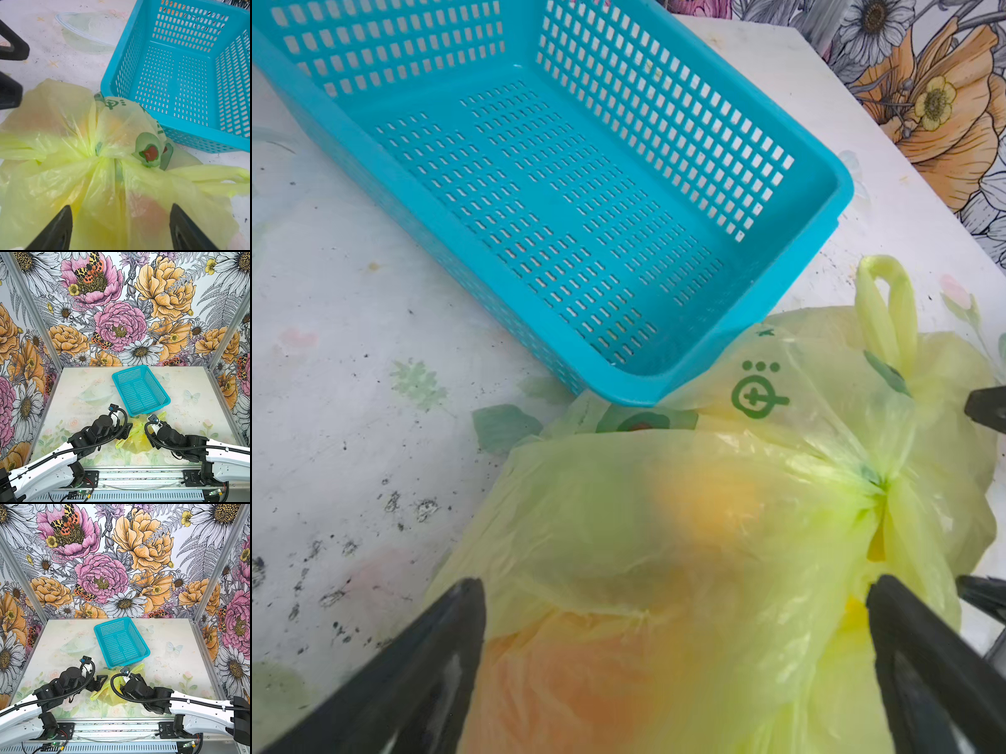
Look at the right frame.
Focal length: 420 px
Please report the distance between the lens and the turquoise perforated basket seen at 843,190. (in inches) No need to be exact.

About 11 inches.

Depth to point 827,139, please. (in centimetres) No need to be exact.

About 52 centimetres.

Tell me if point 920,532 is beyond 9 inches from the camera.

No.

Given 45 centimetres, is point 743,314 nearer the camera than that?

Yes.

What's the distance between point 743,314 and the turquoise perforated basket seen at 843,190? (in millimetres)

About 150 millimetres.

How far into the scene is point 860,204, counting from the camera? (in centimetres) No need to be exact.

About 47 centimetres.

